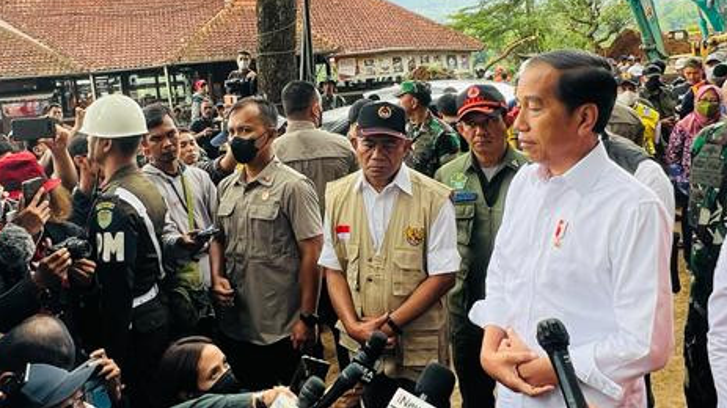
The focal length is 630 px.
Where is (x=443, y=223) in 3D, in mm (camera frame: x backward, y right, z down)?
(-2818, 336, 76)

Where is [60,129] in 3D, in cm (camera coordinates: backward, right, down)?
(-383, -193, -48)

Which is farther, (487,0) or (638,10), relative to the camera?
(487,0)

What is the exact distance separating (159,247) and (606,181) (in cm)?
204

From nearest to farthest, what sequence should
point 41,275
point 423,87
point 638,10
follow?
point 41,275 < point 423,87 < point 638,10

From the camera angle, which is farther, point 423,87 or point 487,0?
point 487,0

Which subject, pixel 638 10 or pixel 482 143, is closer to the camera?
pixel 482 143

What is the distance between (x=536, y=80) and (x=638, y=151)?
1.64 metres

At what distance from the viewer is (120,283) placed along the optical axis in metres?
2.82

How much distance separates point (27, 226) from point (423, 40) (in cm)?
1819

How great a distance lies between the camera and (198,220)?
12.9 feet

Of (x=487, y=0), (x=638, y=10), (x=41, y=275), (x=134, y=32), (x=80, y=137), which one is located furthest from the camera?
(x=487, y=0)

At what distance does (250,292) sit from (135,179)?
0.83 meters

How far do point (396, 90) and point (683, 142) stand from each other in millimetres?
2810

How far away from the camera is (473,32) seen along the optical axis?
32148 millimetres

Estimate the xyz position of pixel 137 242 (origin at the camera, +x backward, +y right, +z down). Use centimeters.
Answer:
(-285, -105, 17)

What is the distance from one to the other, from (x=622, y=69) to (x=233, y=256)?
37.6 ft

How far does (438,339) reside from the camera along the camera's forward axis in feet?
9.57

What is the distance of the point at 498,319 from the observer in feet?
7.12

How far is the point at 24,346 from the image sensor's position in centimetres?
205

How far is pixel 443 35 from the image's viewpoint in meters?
20.3

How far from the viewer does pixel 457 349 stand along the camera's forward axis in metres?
3.23

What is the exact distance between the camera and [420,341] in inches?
113
